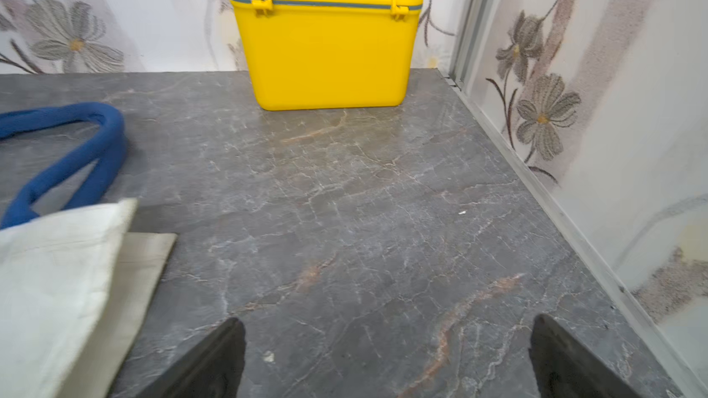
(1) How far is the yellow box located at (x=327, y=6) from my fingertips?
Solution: 31.7 centimetres, roughly.
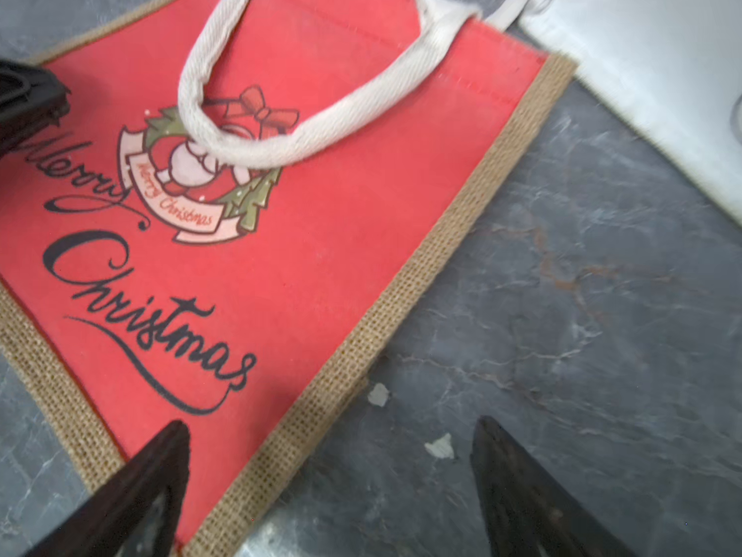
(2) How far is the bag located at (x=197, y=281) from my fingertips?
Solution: 10.1 centimetres, roughly.
